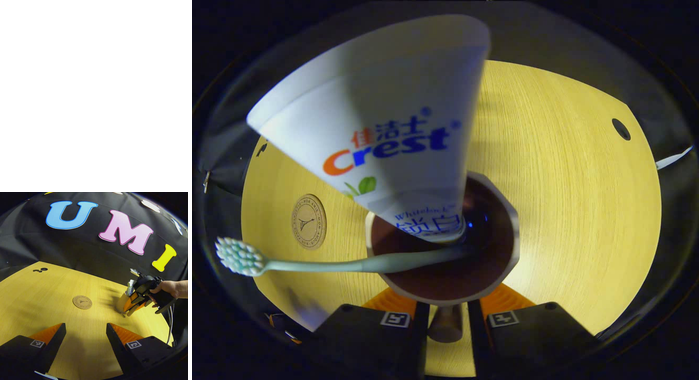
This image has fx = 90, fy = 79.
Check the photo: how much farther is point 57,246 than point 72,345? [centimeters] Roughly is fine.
approx. 32cm
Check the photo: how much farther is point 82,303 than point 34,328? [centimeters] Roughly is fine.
approx. 19cm
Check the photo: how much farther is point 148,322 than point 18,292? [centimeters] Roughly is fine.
approx. 10cm
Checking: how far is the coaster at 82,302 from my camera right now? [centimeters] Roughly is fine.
approx. 36cm
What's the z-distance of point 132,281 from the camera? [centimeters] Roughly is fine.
approx. 36cm
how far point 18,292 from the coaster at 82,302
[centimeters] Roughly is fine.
approx. 29cm
